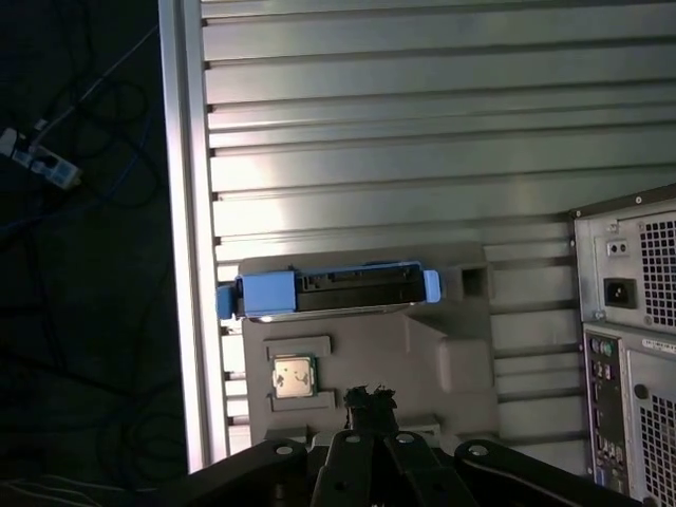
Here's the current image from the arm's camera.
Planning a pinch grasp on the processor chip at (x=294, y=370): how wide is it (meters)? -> Close to 0.034 m.
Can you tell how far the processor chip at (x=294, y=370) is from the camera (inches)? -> Somewhere near 13.7 in.
